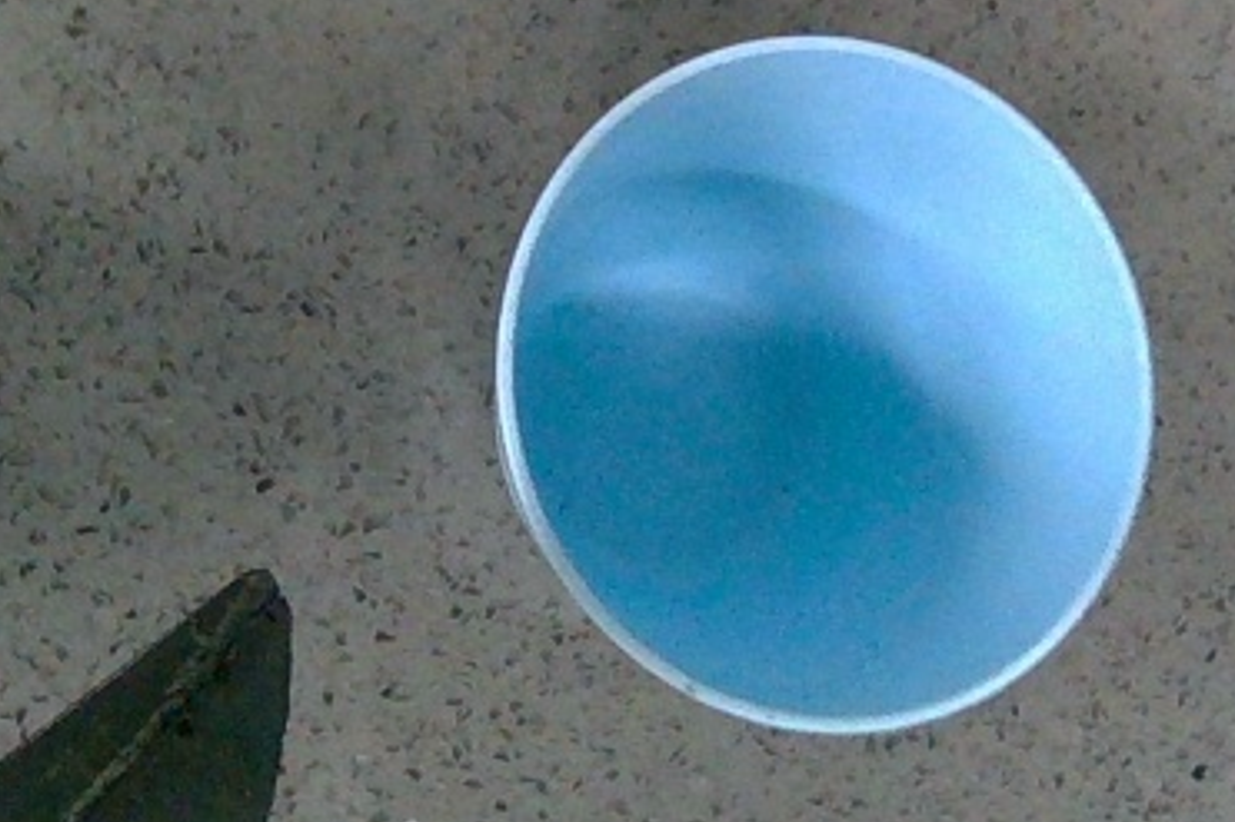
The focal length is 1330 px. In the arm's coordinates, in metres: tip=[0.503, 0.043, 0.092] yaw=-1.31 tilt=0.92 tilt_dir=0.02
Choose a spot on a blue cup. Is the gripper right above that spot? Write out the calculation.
Blue cup: pixel (823, 371)
Going straight down, the gripper lands at: (682, 653)
Gap right in the image ≈ 0.041 m
Gap up in the image ≈ 0.054 m
Image right, in the arm's axes = (cos(yaw), sin(yaw)) = (cos(-1.31), sin(-1.31)) = (0.258, -0.966)
Image up, in the arm's axes = (-sin(yaw), cos(yaw)) = (0.966, 0.258)
Move = gap right * image right + gap up * image up = 0.041 * (0.258, -0.966) + 0.054 * (0.966, 0.258) = (0.063, -0.026) m
New position = tip + move = (0.503, 0.043) + (0.063, -0.026) = (0.566, 0.017) m
Length of the move = sqrt(0.063^2 + (-0.026)^2) = 0.068 m
Lined up (within 0.02 m)? 0.068 >= 0.02, so no
